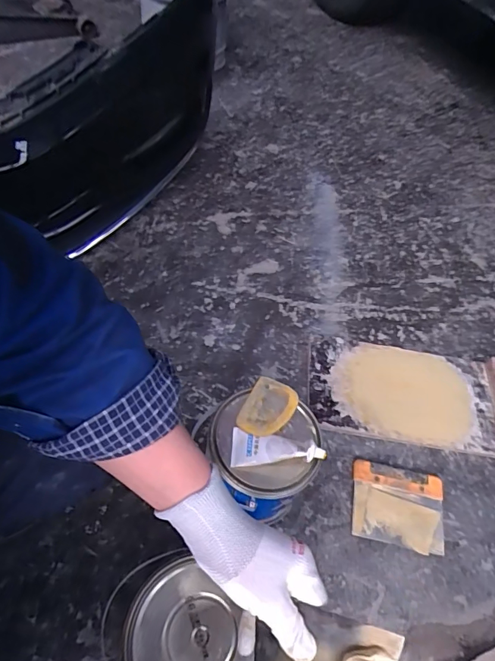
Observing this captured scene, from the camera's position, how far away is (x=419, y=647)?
23.76 inches

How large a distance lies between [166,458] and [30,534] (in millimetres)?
417

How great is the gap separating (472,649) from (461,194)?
1167mm

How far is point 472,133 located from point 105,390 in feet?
5.685

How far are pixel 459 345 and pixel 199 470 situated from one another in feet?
2.579

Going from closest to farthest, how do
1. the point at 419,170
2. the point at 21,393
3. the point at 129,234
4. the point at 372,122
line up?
the point at 21,393, the point at 129,234, the point at 419,170, the point at 372,122

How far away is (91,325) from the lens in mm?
337

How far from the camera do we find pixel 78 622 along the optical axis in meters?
0.579

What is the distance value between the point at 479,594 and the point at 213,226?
0.892 meters

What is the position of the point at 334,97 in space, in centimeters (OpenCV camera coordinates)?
(32.4, -86.7, 161.9)

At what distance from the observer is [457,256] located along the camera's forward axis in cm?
113.7

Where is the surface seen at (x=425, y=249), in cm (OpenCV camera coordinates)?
(46.6, -21.2, 114.3)

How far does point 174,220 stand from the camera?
1.074 meters

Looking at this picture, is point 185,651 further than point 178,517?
Yes

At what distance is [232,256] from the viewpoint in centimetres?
101.4

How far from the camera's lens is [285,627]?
337mm

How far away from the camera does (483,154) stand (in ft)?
4.899

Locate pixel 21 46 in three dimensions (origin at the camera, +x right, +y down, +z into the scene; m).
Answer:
(-0.741, -0.932, 1.427)

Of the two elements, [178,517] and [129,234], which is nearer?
[178,517]

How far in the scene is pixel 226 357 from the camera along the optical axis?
85.7cm

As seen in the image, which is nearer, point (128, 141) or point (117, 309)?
point (117, 309)

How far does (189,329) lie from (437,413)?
1.656 ft

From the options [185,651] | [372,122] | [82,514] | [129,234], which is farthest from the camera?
[372,122]
